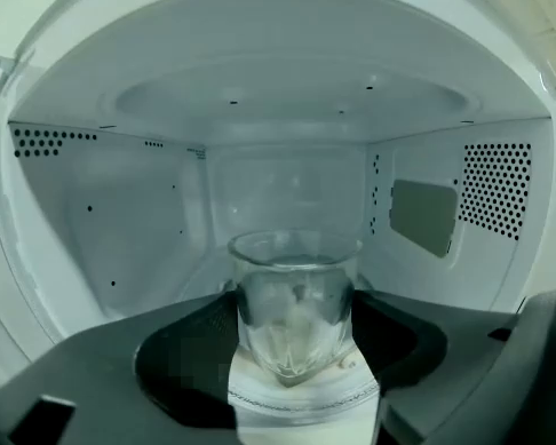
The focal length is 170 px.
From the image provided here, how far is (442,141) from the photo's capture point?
0.123 m

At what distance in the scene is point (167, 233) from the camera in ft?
0.689

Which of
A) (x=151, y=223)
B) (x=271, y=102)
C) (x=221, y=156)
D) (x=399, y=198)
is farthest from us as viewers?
(x=221, y=156)

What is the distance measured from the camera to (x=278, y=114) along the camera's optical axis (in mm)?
177

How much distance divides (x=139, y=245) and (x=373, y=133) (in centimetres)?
32.1

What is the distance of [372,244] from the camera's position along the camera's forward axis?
287mm

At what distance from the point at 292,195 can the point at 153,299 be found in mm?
257

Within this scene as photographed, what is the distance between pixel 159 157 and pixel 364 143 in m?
0.313

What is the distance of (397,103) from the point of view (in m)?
0.120

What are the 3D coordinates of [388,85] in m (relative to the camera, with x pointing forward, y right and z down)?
(0.095, 0.085, -0.108)

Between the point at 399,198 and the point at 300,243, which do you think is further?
the point at 399,198

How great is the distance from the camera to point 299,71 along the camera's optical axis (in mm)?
93

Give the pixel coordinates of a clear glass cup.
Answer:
[290,303]

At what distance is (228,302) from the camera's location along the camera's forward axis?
0.079 metres

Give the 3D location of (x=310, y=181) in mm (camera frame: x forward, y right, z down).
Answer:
(301, 58, -75)

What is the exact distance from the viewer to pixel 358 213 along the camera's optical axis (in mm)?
313

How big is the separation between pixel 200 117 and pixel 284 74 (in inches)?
4.24

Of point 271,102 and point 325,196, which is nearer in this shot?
point 271,102
